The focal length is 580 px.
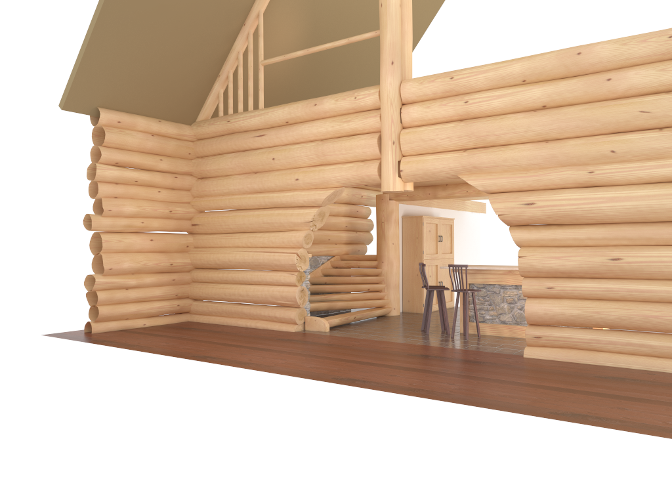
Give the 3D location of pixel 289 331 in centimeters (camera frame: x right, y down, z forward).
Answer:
(-91, 154, 1134)

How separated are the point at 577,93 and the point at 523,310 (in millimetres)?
3939

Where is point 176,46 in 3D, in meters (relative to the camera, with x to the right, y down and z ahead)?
(-3.16, -4.06, 11.52)

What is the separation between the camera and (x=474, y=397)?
631 centimetres

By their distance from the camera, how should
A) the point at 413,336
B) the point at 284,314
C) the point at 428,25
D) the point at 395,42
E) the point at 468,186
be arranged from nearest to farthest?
the point at 395,42 → the point at 413,336 → the point at 284,314 → the point at 468,186 → the point at 428,25

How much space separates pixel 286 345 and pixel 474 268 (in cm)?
375

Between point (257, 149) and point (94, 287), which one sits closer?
point (94, 287)

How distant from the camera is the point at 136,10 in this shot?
10480mm

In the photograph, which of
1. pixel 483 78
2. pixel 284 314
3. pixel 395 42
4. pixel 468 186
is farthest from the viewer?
pixel 468 186

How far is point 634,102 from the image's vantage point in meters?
7.80

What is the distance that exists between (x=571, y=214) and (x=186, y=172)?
8244 millimetres

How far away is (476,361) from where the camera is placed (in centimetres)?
830

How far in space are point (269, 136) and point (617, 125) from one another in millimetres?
6449

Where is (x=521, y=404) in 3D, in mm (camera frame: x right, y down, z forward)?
(1916, 1577, 6016)

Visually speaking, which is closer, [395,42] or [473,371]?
[473,371]

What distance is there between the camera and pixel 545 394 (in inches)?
254

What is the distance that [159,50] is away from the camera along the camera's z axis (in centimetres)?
1132

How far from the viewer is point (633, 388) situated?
6680 millimetres

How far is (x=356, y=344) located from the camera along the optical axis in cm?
982

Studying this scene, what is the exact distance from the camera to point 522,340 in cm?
1007

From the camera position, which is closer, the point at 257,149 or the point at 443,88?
the point at 443,88

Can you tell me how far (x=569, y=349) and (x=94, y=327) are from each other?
28.0 ft

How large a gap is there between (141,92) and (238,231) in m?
3.40
